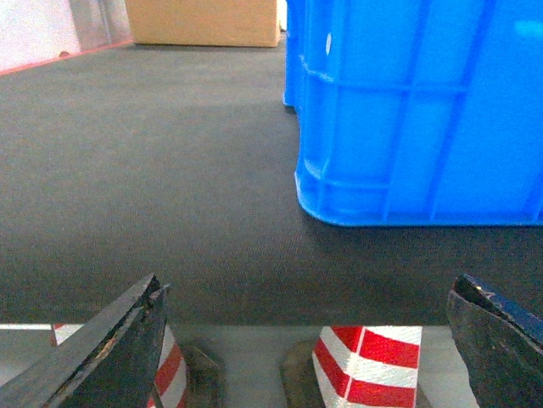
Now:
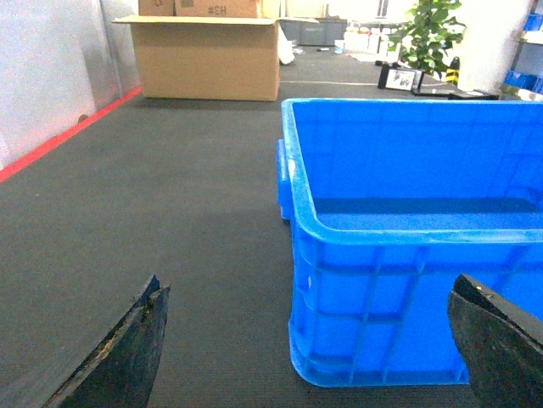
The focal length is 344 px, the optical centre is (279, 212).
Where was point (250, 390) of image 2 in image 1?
[242, 236]
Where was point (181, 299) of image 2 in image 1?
[155, 161]
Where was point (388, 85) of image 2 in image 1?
hidden
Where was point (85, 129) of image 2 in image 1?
[64, 60]
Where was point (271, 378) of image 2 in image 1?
[272, 226]
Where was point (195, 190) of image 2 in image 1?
[183, 93]
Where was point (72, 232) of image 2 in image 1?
[29, 115]
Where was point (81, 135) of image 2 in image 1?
[58, 60]
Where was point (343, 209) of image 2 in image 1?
hidden
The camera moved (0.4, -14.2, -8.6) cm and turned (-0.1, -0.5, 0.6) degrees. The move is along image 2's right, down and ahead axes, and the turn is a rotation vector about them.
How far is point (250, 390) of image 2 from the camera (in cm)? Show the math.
In image 1: (242, 236)
Lens distortion: small
Corrected for the turn = (242, 236) rotated by (0.1, 0.5, -0.6) degrees = (245, 236)
Shift in y = 236 - 390 = -154 px
Pixels from centre = 236 - 212 = 24 px
Depth = (focal length × move down - pixels from centre × move ahead) / shift = (344 × (-14.2) - 24 × (-8.6)) / (-154) = (-4884.8 - (-206.4)) / (-154) = -4678.4 / (-154) = 30.4 cm
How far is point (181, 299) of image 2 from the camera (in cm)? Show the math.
In image 1: (155, 161)
Lens distortion: small
Corrected for the turn = (155, 161) rotated by (0.1, 0.5, -0.6) degrees = (158, 162)
Shift in y = 162 - 299 = -137 px
Pixels from centre = 162 - 212 = -50 px
Depth = (focal length × move down - pixels from centre × move ahead) / shift = (344 × (-14.2) - (-50) × (-8.6)) / (-137) = (-4884.8 - 430) / (-137) = -5314.8 / (-137) = 38.8 cm
